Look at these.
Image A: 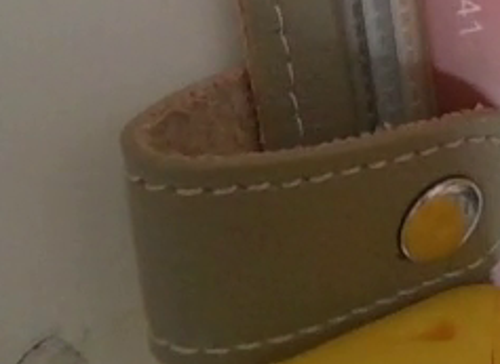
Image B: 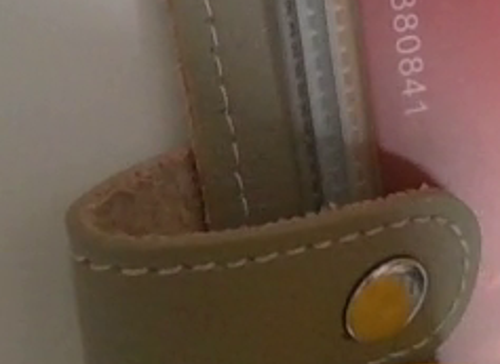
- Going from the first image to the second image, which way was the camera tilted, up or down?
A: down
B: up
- B: up
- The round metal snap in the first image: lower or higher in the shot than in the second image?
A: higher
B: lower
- A: higher
